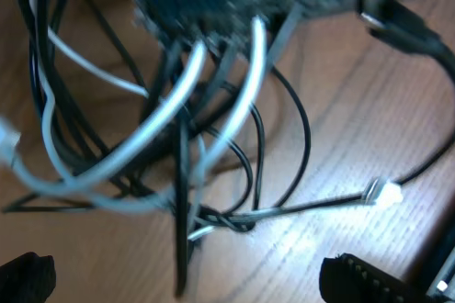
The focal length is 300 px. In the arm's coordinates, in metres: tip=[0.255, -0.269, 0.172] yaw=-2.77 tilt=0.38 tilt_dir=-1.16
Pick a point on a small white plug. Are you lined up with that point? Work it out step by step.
Small white plug: at (386, 192)
Spot straight below the gripper: (191, 188)
Gap right in the picture ≈ 0.180 m
Gap up in the picture ≈ -0.003 m
Picture right, in the arm's axes = (cos(yaw), sin(yaw)) = (cos(-2.77), sin(-2.77)) = (-0.932, -0.363)
Picture up, in the arm's axes = (-sin(yaw), cos(yaw)) = (0.363, -0.932)
Move = gap right · picture right + gap up · picture up = 0.180 · (-0.932, -0.363) + (-0.003) · (0.363, -0.932) = (-0.169, -0.063) m
New position = tip + move = (0.255, -0.269) + (-0.169, -0.063) = (0.086, -0.332) m
Distance to move = √((-0.169)² + (-0.063)²) = 0.180 m
Lined up (within 0.02 m)? 0.180 ≥ 0.02, so no
